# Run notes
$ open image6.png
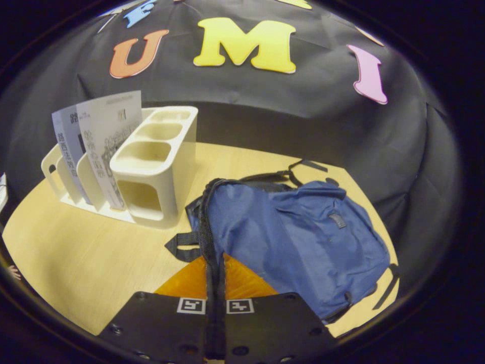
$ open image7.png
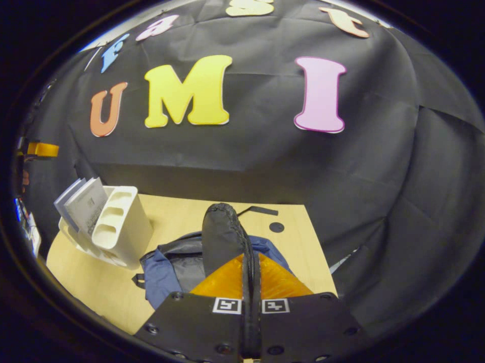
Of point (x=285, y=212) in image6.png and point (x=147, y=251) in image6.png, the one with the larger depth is point (x=285, y=212) in image6.png.
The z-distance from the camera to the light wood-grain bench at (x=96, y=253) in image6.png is 198 millimeters.
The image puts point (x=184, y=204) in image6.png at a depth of 340 millimeters.
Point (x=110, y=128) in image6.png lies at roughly 206 millimeters from the camera.
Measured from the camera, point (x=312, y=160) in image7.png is 556 millimeters away.
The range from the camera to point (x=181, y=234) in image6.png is 269 millimeters.
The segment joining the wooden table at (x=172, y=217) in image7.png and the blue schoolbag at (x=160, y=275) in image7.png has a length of 312 millimeters.
